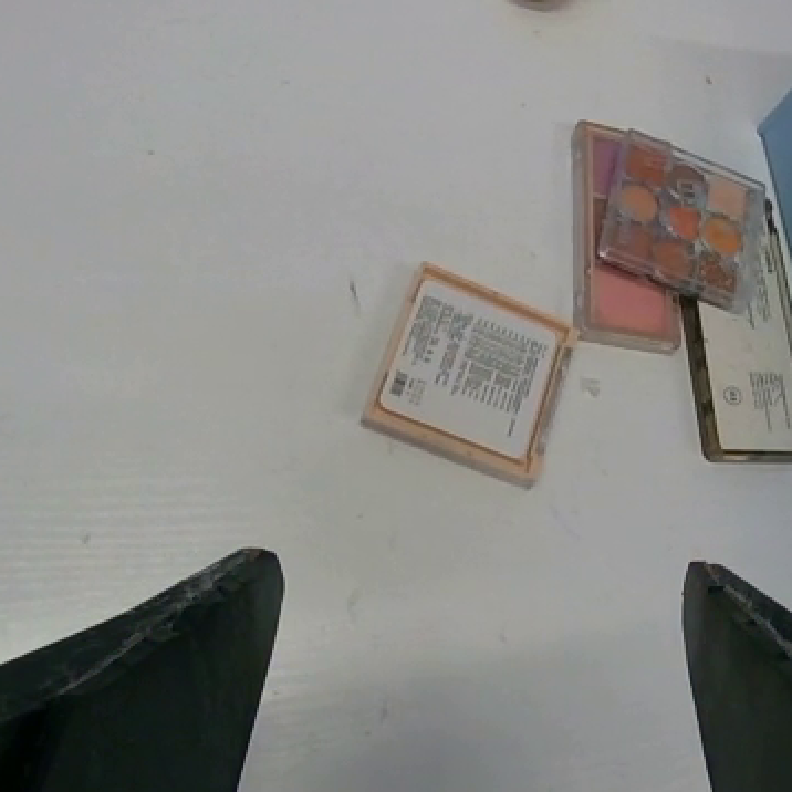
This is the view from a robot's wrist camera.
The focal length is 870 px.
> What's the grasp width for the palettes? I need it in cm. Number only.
6.7
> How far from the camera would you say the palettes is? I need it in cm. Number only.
33.4
